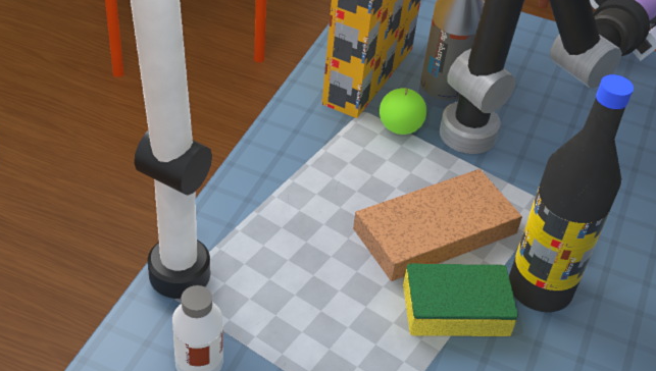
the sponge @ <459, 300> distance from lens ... 102 cm.
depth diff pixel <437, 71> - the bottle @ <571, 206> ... 32 cm.
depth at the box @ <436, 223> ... 111 cm.
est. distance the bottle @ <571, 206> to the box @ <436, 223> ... 20 cm.
